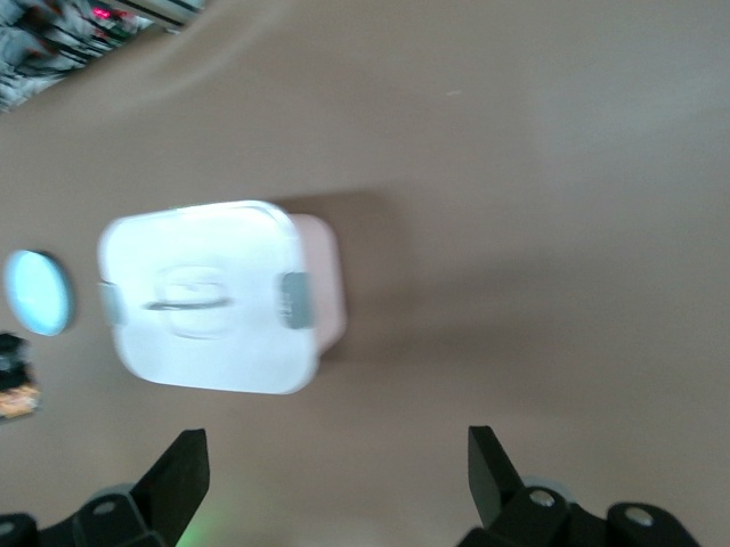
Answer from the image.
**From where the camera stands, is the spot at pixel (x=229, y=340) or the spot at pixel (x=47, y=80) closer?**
The spot at pixel (x=229, y=340)

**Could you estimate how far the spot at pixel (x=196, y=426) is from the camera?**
Approximately 829 millimetres

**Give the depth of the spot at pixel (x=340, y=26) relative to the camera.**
Approximately 573 millimetres

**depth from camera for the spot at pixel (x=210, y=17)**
Approximately 648 millimetres

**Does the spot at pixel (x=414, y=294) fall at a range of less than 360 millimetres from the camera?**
No

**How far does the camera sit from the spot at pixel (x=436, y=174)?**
Approximately 561 millimetres

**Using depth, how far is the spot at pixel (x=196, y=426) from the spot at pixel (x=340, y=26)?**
Approximately 722 millimetres

